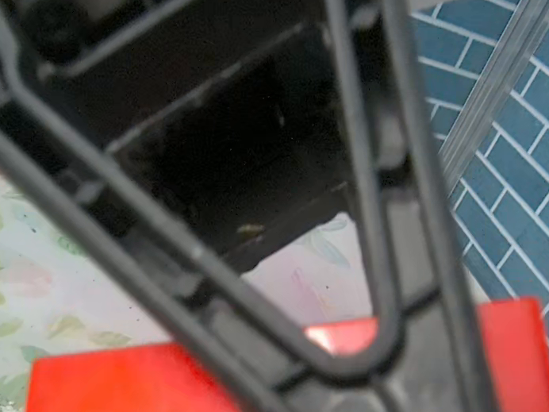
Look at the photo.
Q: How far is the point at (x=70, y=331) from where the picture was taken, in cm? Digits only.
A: 40.6
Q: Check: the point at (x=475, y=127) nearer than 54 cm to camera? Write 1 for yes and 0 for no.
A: 0
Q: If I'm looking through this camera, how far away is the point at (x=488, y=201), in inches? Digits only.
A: 30.6
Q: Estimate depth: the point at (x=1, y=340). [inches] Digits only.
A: 14.8
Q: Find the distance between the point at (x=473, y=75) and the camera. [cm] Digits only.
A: 73.1
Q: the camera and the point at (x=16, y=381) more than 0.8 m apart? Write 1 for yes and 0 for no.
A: 0
